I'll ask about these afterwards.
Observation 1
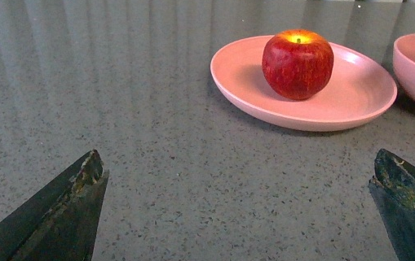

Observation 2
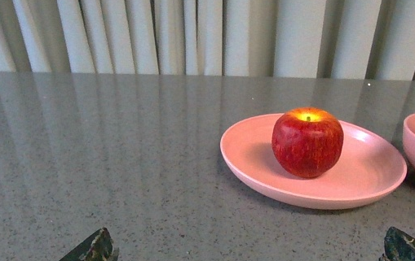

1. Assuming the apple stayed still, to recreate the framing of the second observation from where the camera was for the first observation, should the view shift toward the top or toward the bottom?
Toward the top.
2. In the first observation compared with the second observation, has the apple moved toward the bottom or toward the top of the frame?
Toward the top.
